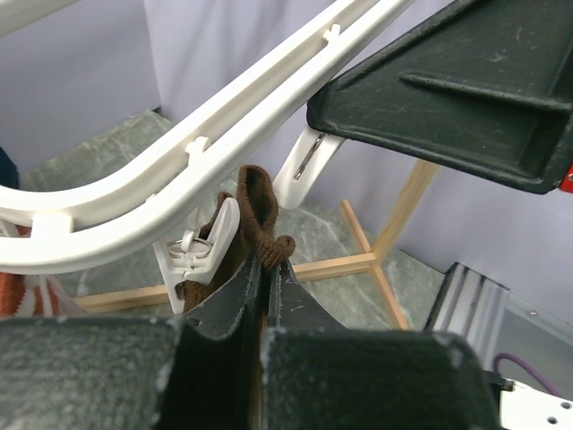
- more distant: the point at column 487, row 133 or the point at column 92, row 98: point at column 92, row 98
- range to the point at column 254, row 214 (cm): 14
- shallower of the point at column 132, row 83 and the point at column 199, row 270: point at column 199, row 270
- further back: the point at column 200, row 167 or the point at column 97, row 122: point at column 97, row 122
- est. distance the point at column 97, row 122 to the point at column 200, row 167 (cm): 72
